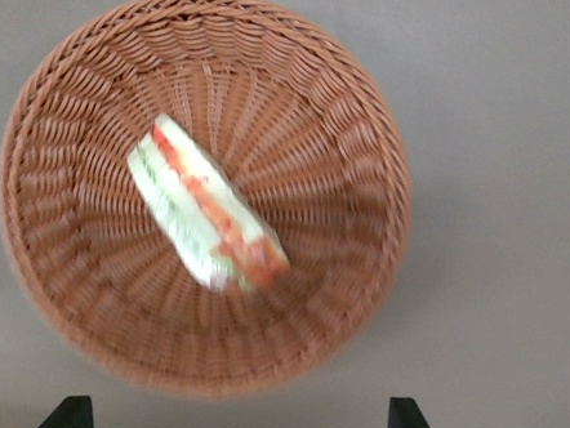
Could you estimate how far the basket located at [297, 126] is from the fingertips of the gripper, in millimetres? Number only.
267
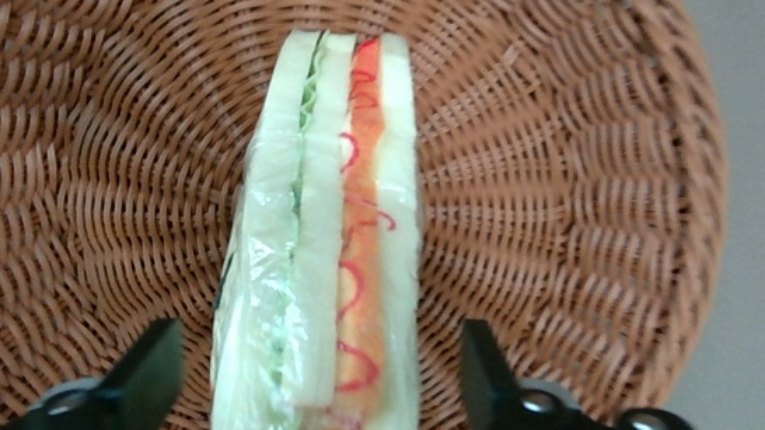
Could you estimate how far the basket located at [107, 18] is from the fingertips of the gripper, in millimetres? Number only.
153
